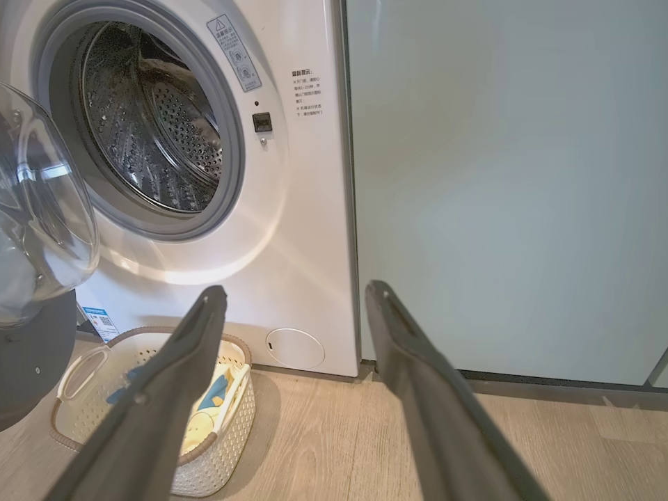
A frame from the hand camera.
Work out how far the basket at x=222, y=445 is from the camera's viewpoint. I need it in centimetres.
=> It's about 44.9 cm away.
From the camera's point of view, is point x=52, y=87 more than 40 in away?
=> No
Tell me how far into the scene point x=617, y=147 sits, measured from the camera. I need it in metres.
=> Maybe 0.358 m.
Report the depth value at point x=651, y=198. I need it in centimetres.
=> The depth is 38.0 cm.
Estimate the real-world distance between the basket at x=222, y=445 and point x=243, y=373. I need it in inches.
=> They're about 3.8 in apart.
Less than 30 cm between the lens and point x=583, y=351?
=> No
